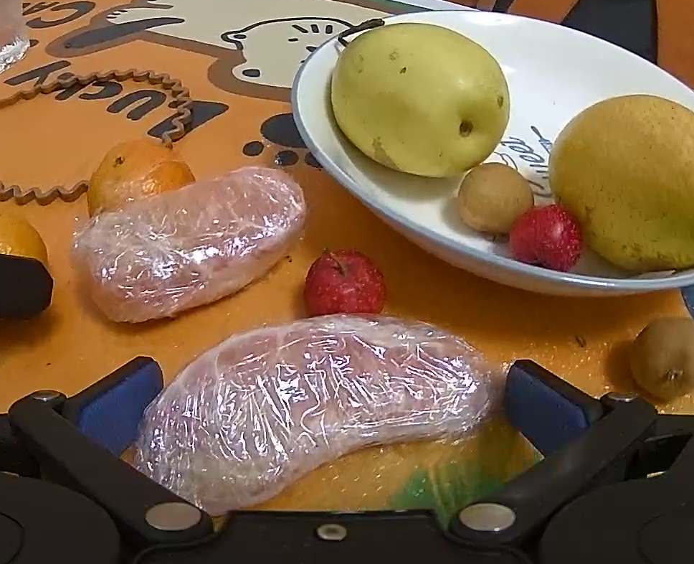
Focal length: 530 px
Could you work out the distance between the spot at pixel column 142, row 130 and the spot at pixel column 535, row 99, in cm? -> Around 20.6 centimetres, point to point.
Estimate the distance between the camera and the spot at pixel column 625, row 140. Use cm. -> It's 14.9 centimetres away.
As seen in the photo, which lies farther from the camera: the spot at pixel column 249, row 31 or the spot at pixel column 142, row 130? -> It would be the spot at pixel column 249, row 31.
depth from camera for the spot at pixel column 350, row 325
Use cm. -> 13.4 centimetres, roughly.
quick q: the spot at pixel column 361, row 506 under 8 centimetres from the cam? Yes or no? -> No
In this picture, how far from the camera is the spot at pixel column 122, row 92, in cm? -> It's about 27.8 centimetres away.
